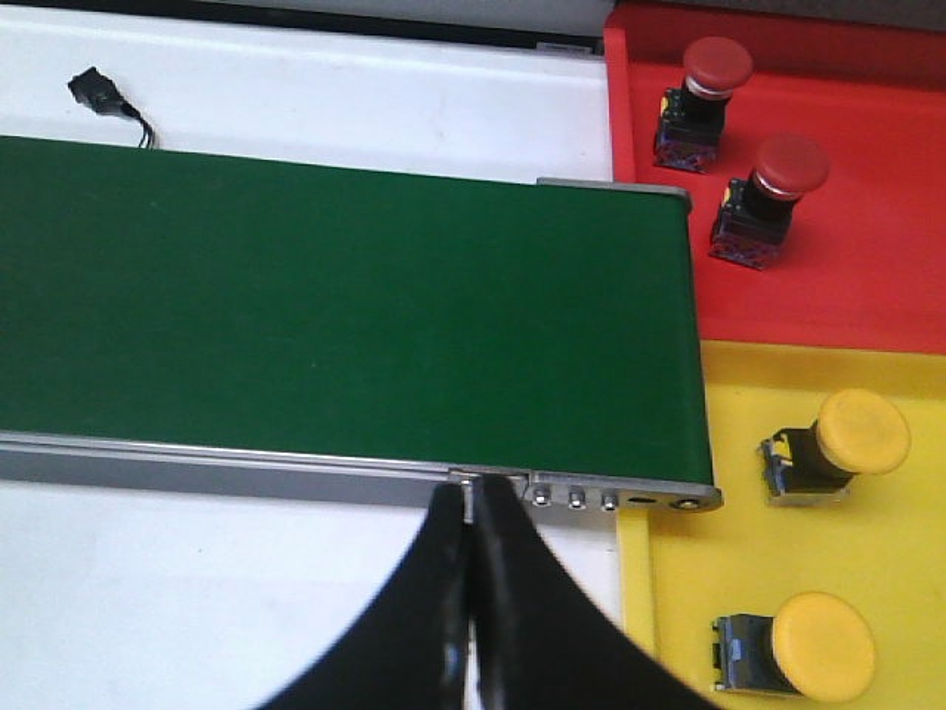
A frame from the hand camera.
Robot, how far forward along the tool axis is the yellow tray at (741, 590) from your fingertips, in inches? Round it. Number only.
7

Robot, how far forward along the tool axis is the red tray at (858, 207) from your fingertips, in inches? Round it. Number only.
14

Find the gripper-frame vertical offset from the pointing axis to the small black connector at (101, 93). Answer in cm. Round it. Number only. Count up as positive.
5

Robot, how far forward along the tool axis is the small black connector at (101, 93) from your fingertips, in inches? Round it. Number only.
15

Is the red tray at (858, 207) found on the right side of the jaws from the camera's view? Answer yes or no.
yes

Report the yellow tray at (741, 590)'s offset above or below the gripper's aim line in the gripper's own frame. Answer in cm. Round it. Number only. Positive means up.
-16

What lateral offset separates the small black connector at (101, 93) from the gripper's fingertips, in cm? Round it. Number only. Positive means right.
-23

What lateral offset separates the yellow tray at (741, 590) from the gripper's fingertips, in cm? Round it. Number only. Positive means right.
12

